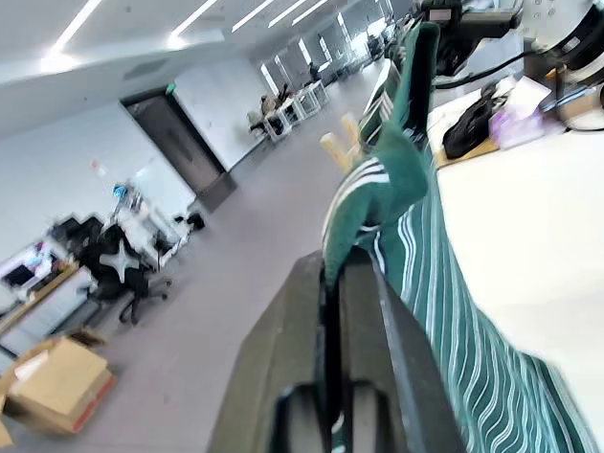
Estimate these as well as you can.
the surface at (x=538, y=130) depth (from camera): 65.4 cm
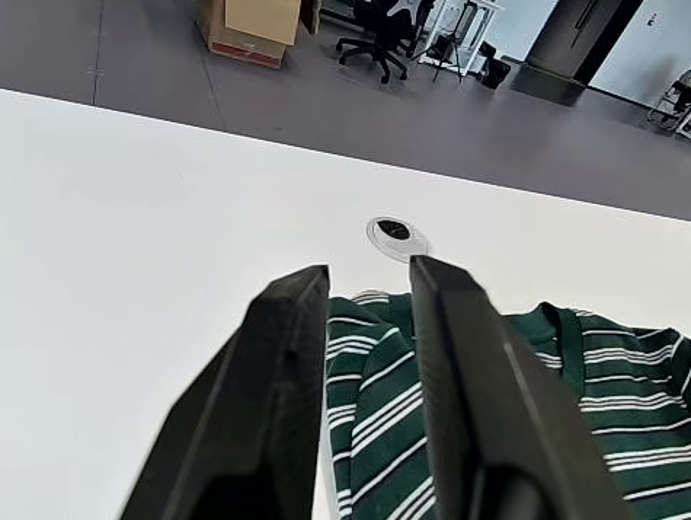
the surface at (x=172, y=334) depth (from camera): 25.5 cm
